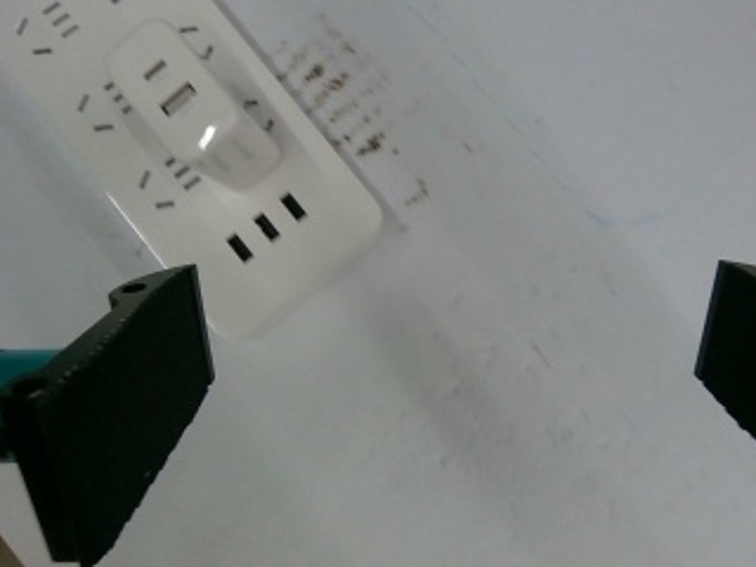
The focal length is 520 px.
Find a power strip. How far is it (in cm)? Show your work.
Location: (270, 225)
Opposite edges: (94, 177), (252, 49)
Size in the image = sqrt((252 - 94)^2 + (177 - 49)^2) = 203 px
Real size ≈ 8.5 cm
Depth = focal length * real size / size in the image = 520 * 8.5 / 203 = 21.8 cm
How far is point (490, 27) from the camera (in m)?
0.26
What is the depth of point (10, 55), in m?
0.21
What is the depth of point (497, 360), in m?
0.24
